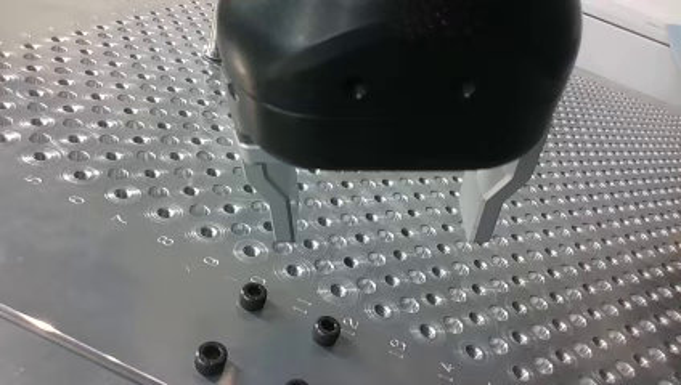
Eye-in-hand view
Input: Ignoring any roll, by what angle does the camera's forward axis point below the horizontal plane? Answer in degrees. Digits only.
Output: 32
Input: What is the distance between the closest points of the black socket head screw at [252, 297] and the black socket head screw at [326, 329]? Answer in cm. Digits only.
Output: 2
